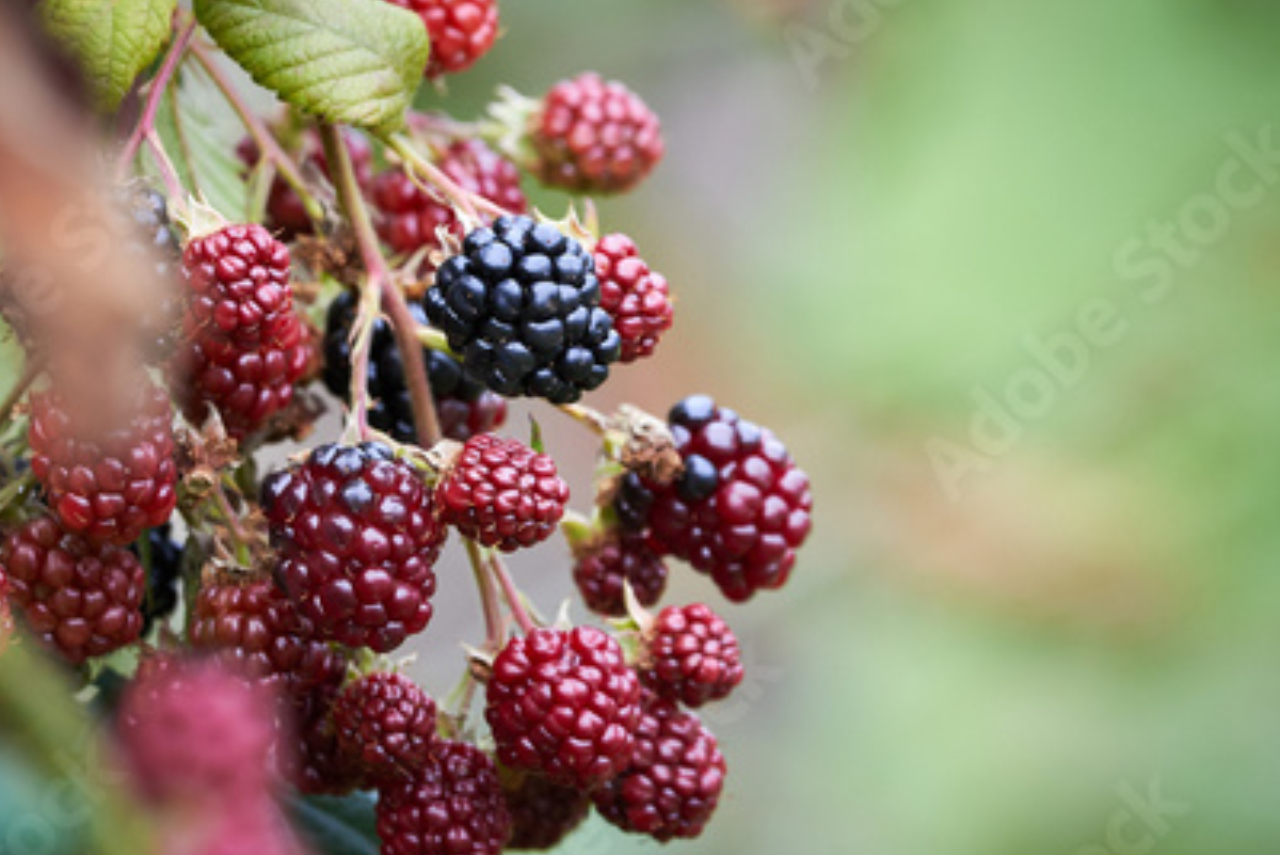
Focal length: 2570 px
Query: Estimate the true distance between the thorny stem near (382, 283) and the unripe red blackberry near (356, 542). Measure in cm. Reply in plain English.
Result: The Euclidean distance from the thorny stem near (382, 283) to the unripe red blackberry near (356, 542) measures 3.8 centimeters.
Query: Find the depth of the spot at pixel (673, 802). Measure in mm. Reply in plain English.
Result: The spot at pixel (673, 802) appears at a camera distance of 289 millimeters.
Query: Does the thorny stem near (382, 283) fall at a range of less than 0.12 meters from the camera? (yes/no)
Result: no
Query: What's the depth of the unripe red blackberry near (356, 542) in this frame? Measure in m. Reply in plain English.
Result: The estimated depth of the unripe red blackberry near (356, 542) from the camera is 0.257 meters.
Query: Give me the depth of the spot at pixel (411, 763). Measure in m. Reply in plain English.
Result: Seen from the camera, the spot at pixel (411, 763) lies at a depth of 0.271 meters.
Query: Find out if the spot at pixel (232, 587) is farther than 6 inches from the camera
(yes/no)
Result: yes
